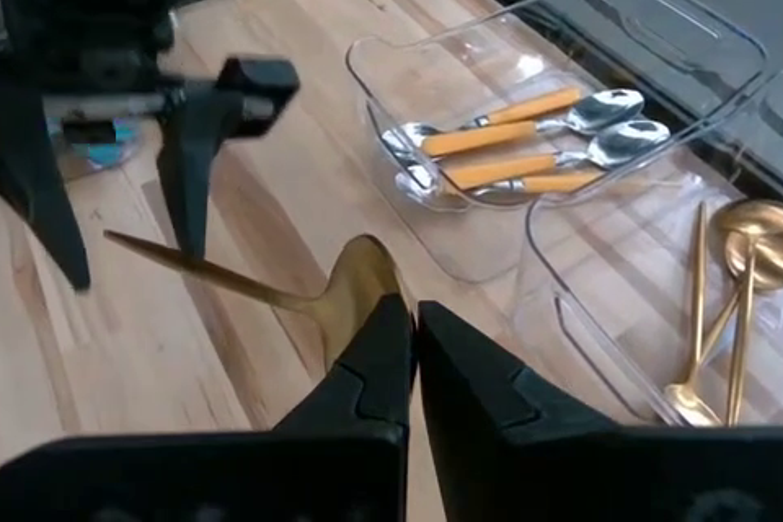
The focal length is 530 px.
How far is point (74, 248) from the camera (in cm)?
19.8
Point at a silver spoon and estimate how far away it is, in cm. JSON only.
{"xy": [622, 141], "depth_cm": 42.4}
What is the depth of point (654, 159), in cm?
42.5
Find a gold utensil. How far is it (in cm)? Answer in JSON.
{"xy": [366, 278], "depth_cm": 12.7}
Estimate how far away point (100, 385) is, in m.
0.329
